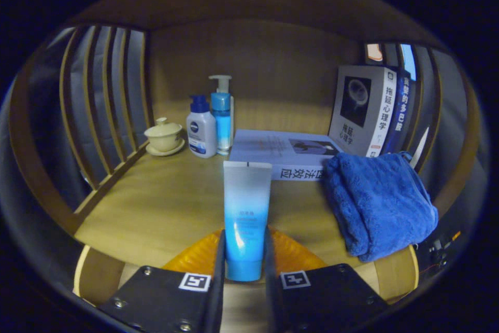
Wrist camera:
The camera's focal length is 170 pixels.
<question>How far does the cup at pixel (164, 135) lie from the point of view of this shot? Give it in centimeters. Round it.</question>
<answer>about 30 centimeters</answer>
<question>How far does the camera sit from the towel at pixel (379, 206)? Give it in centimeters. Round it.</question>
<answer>about 14 centimeters</answer>
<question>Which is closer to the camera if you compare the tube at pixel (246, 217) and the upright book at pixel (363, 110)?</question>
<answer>the tube</answer>
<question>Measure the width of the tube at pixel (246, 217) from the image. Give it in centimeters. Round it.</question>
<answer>about 3 centimeters</answer>
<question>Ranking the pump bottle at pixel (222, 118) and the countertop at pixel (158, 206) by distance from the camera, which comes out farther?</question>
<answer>the pump bottle</answer>
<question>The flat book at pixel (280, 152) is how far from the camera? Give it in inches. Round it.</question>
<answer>about 12 inches</answer>
